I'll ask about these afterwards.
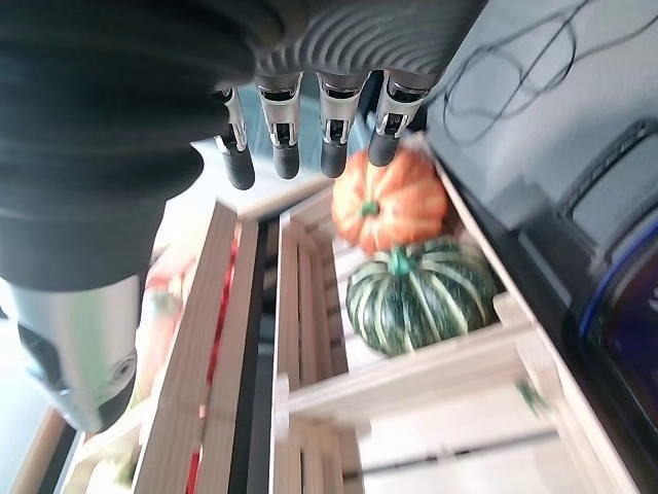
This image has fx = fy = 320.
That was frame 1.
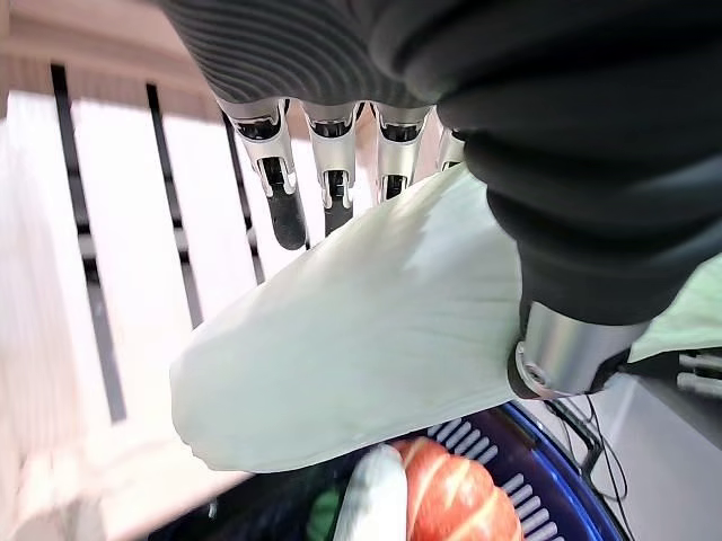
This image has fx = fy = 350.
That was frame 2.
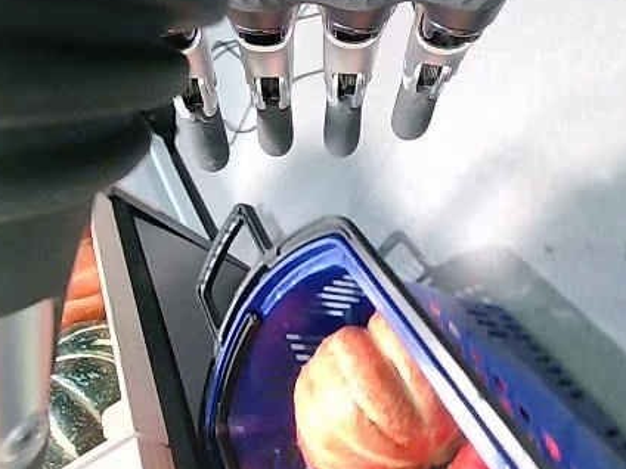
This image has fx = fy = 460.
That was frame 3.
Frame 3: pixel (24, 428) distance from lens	3 inches
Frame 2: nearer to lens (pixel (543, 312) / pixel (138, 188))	pixel (543, 312)
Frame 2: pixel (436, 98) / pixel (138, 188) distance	16 inches
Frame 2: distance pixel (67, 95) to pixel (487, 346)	17 inches
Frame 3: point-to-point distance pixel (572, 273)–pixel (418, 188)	12 inches
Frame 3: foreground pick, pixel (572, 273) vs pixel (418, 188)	pixel (572, 273)
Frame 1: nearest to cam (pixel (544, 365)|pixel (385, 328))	pixel (544, 365)
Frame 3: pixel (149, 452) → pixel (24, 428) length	17 inches
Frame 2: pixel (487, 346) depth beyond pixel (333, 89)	1 inch
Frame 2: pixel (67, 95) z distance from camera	13 inches
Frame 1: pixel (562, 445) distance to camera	17 inches
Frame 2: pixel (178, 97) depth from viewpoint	16 inches
